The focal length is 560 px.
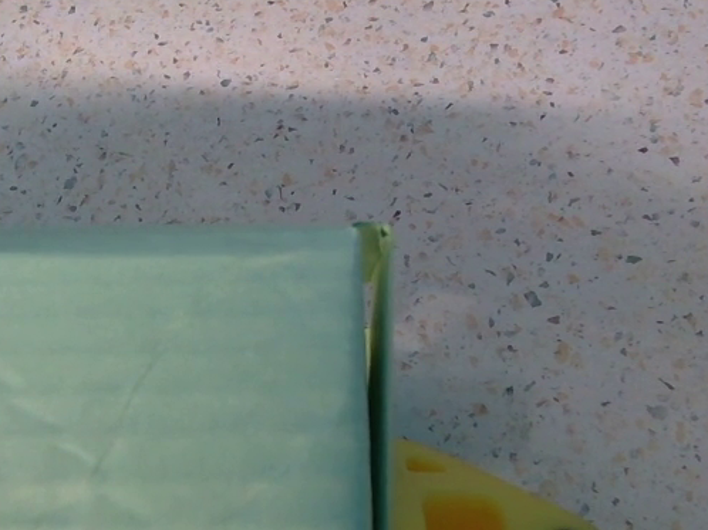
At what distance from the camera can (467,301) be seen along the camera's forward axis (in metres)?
0.15

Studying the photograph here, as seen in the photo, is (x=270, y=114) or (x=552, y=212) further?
(x=270, y=114)

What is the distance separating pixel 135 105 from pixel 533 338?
0.495 feet

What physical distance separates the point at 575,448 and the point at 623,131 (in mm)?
88

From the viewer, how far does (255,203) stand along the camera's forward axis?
17.3 cm

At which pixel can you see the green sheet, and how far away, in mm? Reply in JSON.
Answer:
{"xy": [127, 417], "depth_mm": 54}

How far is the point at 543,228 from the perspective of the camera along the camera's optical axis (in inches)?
6.04

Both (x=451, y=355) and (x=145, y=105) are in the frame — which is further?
(x=145, y=105)

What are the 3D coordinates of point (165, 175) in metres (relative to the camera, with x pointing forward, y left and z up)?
(0.182, 0.061, 0.029)

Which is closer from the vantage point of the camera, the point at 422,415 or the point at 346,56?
the point at 422,415

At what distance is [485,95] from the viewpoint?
0.551ft

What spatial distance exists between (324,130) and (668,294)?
0.11 m

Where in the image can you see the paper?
(377, 388)

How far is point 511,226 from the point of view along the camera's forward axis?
0.15m

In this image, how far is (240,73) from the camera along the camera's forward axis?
0.616 feet

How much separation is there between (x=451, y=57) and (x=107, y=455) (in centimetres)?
15.7

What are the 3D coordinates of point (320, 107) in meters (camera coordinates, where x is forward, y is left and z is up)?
(0.178, 0.011, 0.050)

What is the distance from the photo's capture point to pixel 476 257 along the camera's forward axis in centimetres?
15.5

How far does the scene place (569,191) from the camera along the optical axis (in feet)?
0.51
